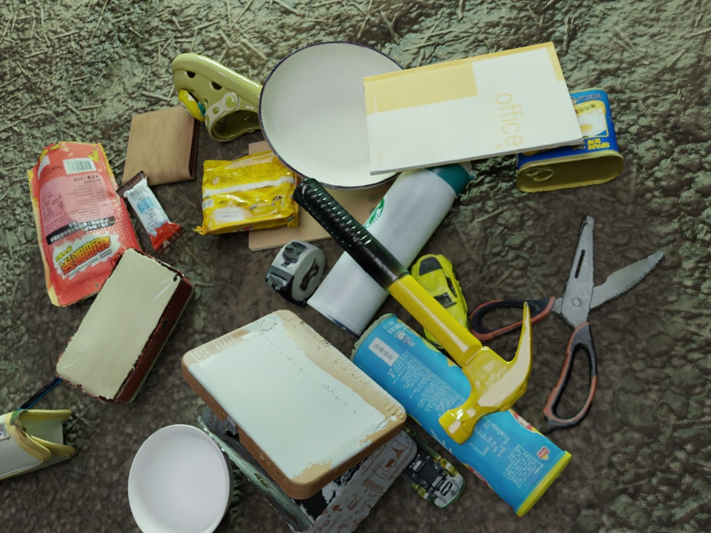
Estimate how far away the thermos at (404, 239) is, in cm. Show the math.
Opposite edges: (454, 163), (337, 325)
Physical size across the view: about 21.0 cm
Apparent size = sqrt((454 - 337)^2 + (325 - 163)^2) = 200 px
Focal length: about 680 px
Depth = focal length * physical size / apparent size = 680 * 21.0 / 200 = 71.4 cm
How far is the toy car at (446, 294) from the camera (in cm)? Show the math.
Opposite edges: (421, 256), (441, 347)
Physical size across the view: about 9.5 cm
Apparent size = sqrt((441 - 421)^2 + (347 - 256)^2) = 93 px
Depth = focal length * physical size / apparent size = 680 * 9.5 / 93 = 69.5 cm
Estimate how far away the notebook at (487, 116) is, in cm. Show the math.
Opposite edges: (366, 123), (568, 92)
Physical size across the view: about 21.3 cm
Apparent size = sqrt((568 - 366)^2 + (123 - 92)^2) = 204 px
Depth = focal length * physical size / apparent size = 680 * 21.3 / 204 = 71.0 cm
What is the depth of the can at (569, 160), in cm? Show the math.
Opposite edges: (517, 158), (623, 158)
Physical size across the view: about 11.0 cm
Apparent size = 623 - 517 = 106 px
Depth = focal length * physical size / apparent size = 680 * 11.0 / 106 = 70.6 cm
